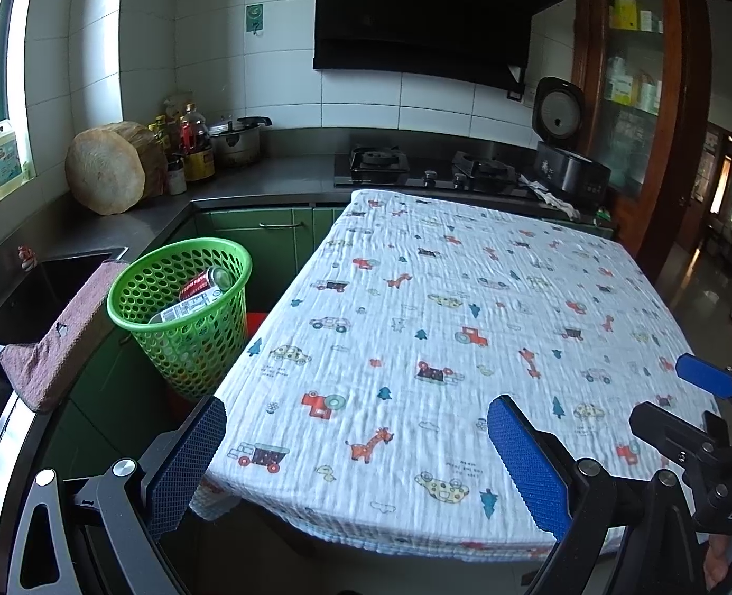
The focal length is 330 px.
| camera depth of the spot at pixel 497,227 | 72.0 cm |
| the spot at pixel 510,143 behind the spot at pixel 567,95 (depth) | 32.6 cm |
| farther target (the spot at pixel 174,474, the spot at pixel 279,265) | the spot at pixel 279,265 |
| the spot at pixel 463,357/the spot at pixel 378,435 closer to camera | the spot at pixel 378,435 |
